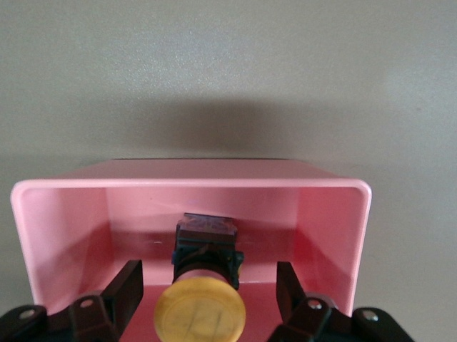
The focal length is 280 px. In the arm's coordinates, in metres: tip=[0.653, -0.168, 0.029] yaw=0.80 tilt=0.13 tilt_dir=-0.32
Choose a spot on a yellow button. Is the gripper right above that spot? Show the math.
Yellow button: pixel (200, 311)
Spot straight below the gripper: (211, 246)
Gap right in the image: about -0.004 m
Gap up in the image: about 0.016 m (measured in the arm's xy plane; from this camera angle, the point appears below the landing spot)
Image right, in the arm's axes = (cos(yaw), sin(yaw)) = (cos(0.80), sin(0.80)) = (0.697, 0.717)
Image up, in the arm's axes = (-sin(yaw), cos(yaw)) = (-0.717, 0.697)
Move = gap right * image right + gap up * image up = -0.004 * (0.697, 0.717) + 0.016 * (-0.717, 0.697) = (-0.014, 0.008) m
New position = tip + move = (0.653, -0.168) + (-0.014, 0.008) = (0.639, -0.160) m
Length of the move = sqrt((-0.014)^2 + 0.008^2) = 0.016 m
Lined up (within 0.02 m)? 0.016 < 0.02, so yes
